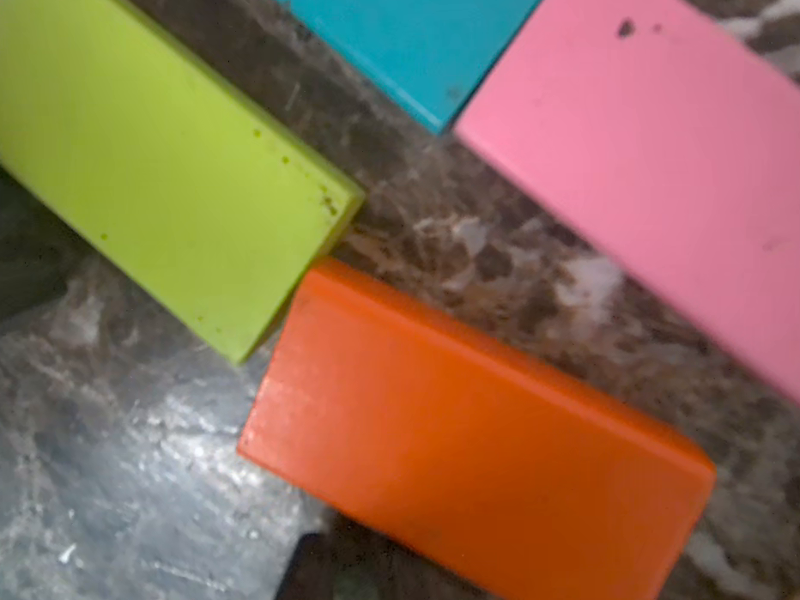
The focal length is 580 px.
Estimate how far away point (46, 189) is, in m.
0.088
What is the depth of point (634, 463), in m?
0.076
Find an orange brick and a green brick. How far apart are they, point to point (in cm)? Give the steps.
Orange brick: at (437, 433), depth ≈ 8.0 cm
Green brick: at (196, 193), depth ≈ 8.4 cm
Gap across the image ≈ 4.7 cm
Depth gap = 8.4 - 8.0 = 0.4 cm
Distance = √(gap across the image² + depth gap²) = √(4.7² + 0.4²) = 4.7 cm
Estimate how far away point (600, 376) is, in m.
0.091
